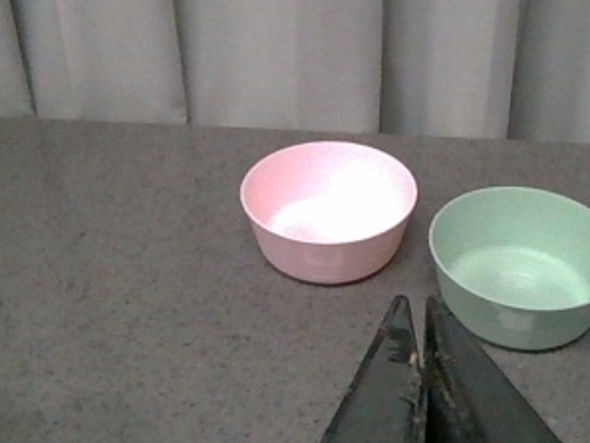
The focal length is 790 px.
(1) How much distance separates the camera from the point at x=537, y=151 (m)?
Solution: 0.661 metres or so.
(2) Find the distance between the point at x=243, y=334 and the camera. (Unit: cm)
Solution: I'd estimate 49.6 centimetres.
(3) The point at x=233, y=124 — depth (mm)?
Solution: It's 716 millimetres away.
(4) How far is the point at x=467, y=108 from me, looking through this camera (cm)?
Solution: The point at x=467, y=108 sits about 67.1 centimetres away.
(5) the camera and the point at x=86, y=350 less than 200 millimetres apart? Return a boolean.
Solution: false
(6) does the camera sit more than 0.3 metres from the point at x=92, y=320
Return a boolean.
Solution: true
